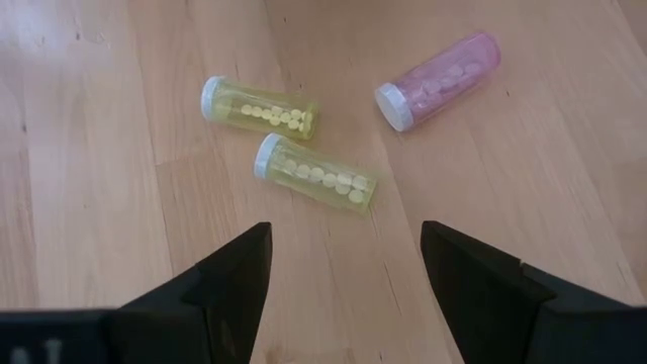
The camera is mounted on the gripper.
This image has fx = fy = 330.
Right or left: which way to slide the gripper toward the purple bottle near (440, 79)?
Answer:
The purple bottle near (440, 79) is positioned to the gripper's right.
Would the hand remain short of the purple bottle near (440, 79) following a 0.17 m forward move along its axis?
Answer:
No
